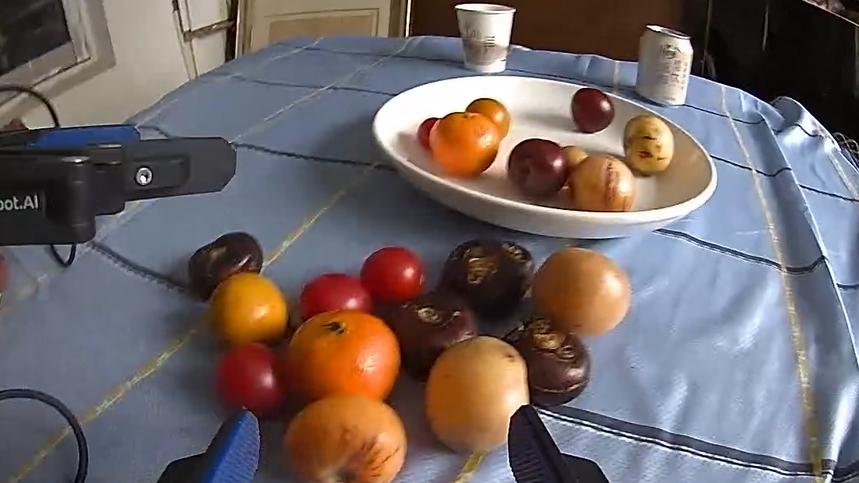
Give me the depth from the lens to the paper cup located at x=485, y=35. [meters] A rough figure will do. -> I'd estimate 0.52 m.
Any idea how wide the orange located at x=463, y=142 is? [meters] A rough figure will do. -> Somewhere near 0.05 m.
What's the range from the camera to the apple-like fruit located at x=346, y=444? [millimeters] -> Its depth is about 148 mm.
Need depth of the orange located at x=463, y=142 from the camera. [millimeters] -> Its depth is about 297 mm.
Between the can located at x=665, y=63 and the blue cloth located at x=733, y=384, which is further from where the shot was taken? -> The can.
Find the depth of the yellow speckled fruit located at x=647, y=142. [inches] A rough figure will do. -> About 12 in.
